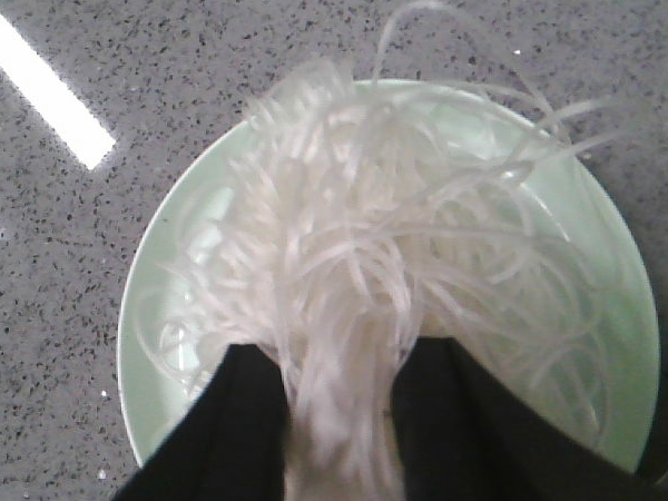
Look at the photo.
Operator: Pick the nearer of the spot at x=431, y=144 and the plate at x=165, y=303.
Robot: the spot at x=431, y=144
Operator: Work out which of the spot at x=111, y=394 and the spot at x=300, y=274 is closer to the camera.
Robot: the spot at x=300, y=274
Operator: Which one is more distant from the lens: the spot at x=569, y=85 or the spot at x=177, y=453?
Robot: the spot at x=569, y=85
